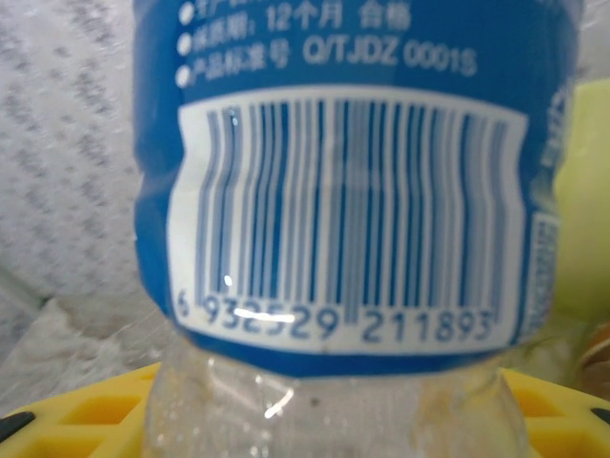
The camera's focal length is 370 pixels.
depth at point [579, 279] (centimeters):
35.0
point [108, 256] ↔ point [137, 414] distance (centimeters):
66.0
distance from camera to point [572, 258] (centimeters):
33.8
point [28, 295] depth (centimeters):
78.0
